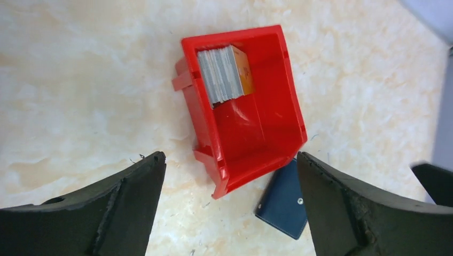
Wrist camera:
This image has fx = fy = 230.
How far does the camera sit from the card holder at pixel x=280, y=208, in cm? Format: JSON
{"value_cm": 33.5}
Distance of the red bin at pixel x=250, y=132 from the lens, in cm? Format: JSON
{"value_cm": 33.4}
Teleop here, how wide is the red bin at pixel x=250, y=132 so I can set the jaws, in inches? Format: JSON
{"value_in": 5.0}
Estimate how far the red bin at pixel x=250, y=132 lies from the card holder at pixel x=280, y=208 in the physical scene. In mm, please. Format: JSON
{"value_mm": 120}
